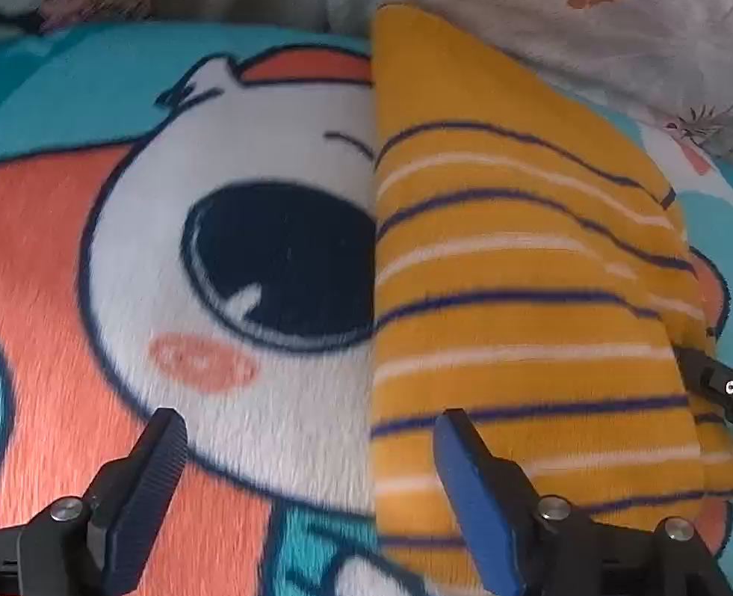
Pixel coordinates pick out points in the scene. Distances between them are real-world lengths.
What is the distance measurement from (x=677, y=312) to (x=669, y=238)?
1.69 inches

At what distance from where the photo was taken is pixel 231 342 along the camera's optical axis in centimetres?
19.6

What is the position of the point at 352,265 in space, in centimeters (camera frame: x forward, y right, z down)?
(22.6, -0.7, -1.6)

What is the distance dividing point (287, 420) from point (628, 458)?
0.468ft

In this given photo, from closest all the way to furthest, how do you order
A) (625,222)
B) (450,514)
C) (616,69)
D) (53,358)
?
(450,514) → (53,358) → (625,222) → (616,69)

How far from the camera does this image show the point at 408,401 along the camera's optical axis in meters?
0.159

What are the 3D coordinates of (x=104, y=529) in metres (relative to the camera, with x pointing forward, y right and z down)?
(0.062, -0.043, 0.040)

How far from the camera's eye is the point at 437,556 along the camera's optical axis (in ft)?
0.440

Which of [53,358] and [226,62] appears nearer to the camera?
[53,358]

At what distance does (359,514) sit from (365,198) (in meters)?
0.159

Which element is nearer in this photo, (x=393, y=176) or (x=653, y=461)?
(x=653, y=461)

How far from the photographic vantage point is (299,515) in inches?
6.86

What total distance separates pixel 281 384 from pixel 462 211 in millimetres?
106

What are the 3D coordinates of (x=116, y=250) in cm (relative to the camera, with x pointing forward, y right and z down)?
(19.9, -12.0, -2.3)

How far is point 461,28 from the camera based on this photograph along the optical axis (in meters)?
0.288

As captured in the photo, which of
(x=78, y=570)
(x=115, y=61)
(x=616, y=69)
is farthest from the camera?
(x=616, y=69)

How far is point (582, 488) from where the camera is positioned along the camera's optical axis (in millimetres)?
144

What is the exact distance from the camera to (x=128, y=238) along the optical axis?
0.663 ft

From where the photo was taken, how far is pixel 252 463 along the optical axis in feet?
0.584

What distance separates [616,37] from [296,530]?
372 mm

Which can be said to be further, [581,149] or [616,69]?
[616,69]

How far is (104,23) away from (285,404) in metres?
0.308

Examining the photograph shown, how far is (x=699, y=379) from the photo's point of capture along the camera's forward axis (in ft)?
0.618
